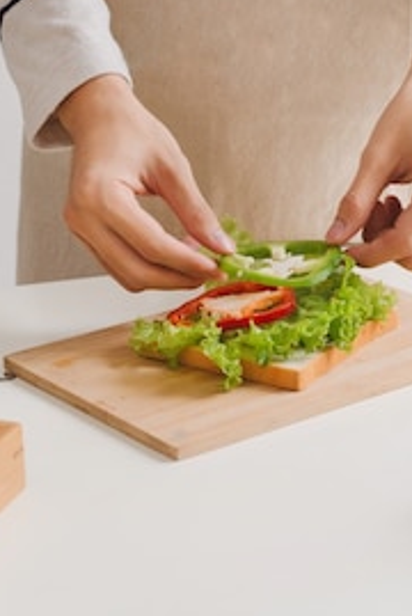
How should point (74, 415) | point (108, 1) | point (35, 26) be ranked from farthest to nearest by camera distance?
point (108, 1)
point (35, 26)
point (74, 415)

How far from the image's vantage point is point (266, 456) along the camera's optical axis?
110 cm

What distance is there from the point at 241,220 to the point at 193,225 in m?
0.37

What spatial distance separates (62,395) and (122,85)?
1.07 ft

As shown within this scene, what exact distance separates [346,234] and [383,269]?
0.19 meters

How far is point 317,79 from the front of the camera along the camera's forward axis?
5.40 feet

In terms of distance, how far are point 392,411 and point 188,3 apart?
62 centimetres

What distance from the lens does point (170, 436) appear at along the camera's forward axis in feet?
3.63

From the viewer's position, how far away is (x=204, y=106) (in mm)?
1647

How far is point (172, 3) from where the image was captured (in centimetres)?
163

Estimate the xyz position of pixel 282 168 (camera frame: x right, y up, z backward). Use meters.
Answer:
(0.09, 0.15, -1.67)

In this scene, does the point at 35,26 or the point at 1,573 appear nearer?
the point at 1,573

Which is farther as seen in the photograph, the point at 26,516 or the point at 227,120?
the point at 227,120

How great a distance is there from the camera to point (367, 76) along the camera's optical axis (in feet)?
5.46

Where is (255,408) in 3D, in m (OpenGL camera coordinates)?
(0.04, -0.08, -1.16)

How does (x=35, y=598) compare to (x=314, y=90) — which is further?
(x=314, y=90)

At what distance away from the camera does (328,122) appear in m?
1.66

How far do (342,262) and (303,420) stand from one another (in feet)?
0.71

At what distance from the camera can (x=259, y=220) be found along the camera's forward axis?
169cm

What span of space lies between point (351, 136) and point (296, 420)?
0.60 m

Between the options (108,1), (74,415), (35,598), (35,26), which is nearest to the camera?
(35,598)

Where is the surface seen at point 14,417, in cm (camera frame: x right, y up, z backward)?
(-15, -8, -118)

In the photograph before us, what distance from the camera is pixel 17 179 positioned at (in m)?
2.92
